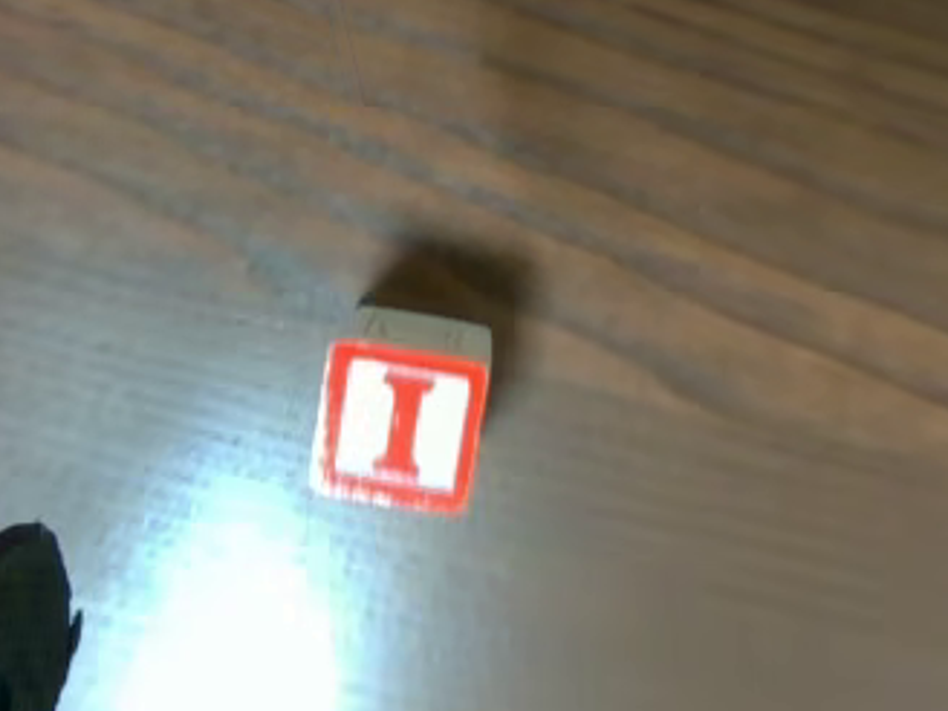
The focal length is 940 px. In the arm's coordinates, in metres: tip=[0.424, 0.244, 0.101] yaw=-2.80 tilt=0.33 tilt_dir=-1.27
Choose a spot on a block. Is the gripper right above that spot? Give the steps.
Block: pixel (408, 371)
Going straight down, the gripper lands at: (500, 366)
Gap right in the picture: about -0.017 m
Gap up in the picture: about 0.005 m
Picture right, in the arm's axes = (cos(yaw), sin(yaw)) = (cos(-2.80), sin(-2.80)) = (-0.942, -0.335)
Picture up, in the arm's axes = (-sin(yaw), cos(yaw)) = (0.335, -0.942)
Move = gap right * picture right + gap up * picture up = -0.017 * (-0.942, -0.335) + 0.005 * (0.335, -0.942) = (0.018, 0.001) m
New position = tip + move = (0.424, 0.244) + (0.018, 0.001) = (0.442, 0.245) m
Length of the move = sqrt(0.018^2 + 0.001^2) = 0.018 m
Lined up (within 0.02 m)? 0.018 < 0.02, so yes
